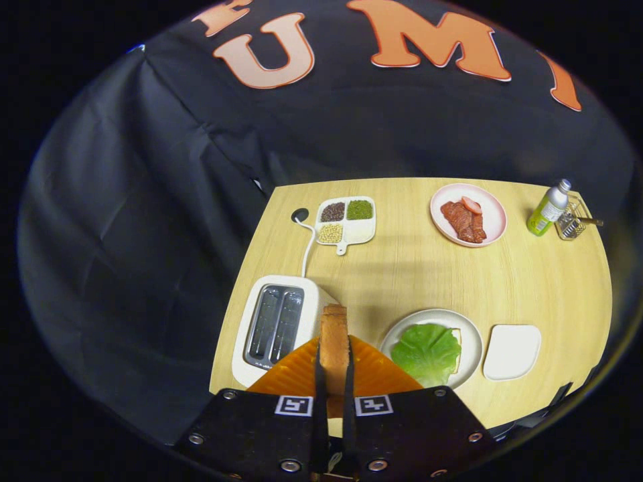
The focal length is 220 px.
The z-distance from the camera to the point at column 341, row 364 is 9.5 cm.
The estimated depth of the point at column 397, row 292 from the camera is 42.7 cm.
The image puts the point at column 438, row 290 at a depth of 39.9 cm.
